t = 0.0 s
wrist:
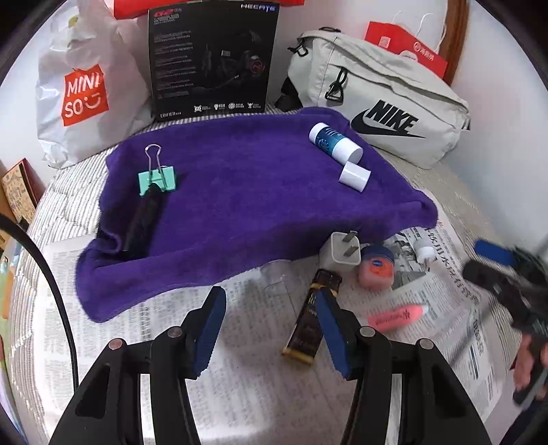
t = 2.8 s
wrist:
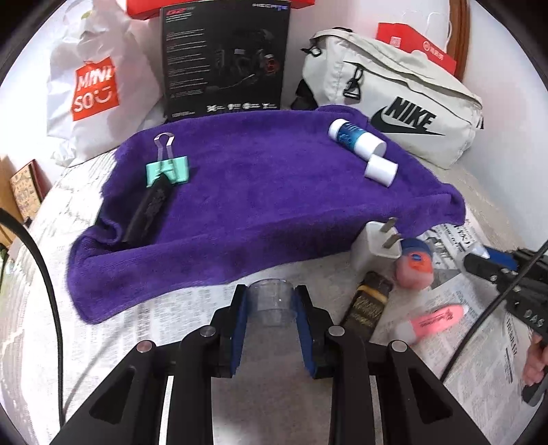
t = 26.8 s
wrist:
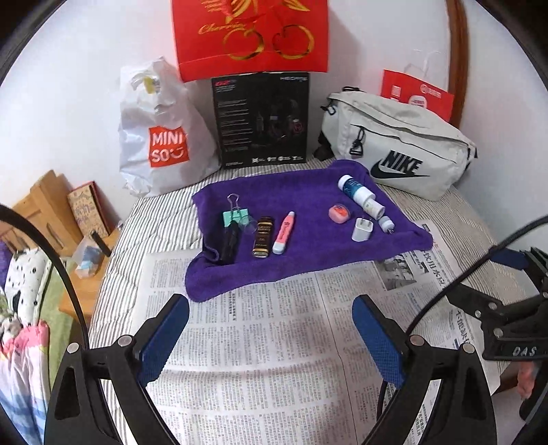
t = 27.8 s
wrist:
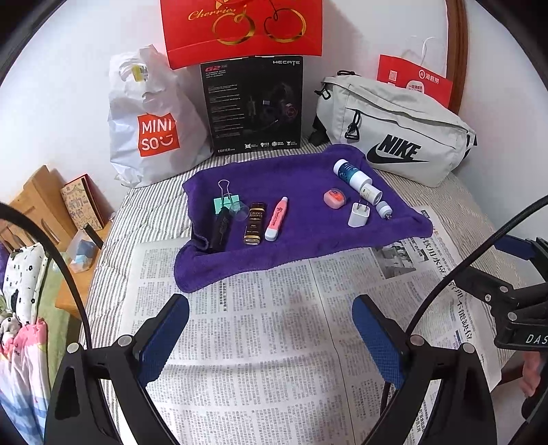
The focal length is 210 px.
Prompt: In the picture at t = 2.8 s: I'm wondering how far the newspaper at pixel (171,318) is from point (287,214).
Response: Measured in 3D, the distance from point (287,214) to the newspaper at pixel (171,318) is 4.6 in.

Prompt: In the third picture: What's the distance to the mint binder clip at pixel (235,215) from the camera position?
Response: The distance from the camera to the mint binder clip at pixel (235,215) is 13.7 in.

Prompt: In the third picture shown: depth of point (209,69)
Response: The distance from the camera to point (209,69) is 12.1 in.

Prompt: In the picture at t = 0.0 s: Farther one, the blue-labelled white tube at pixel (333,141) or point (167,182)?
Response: Seen from the camera, of the blue-labelled white tube at pixel (333,141) and point (167,182) the further one is the blue-labelled white tube at pixel (333,141).

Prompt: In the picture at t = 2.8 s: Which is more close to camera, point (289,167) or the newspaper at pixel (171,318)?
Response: Comparing how far point (289,167) and the newspaper at pixel (171,318) are from the camera, the nearer is the newspaper at pixel (171,318).

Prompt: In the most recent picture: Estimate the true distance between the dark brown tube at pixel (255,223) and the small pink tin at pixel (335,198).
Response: From the dark brown tube at pixel (255,223) to the small pink tin at pixel (335,198) it is 5.2 in.

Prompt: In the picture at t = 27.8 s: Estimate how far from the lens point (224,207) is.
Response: Along the camera's viewing axis, point (224,207) is 12.5 in out.

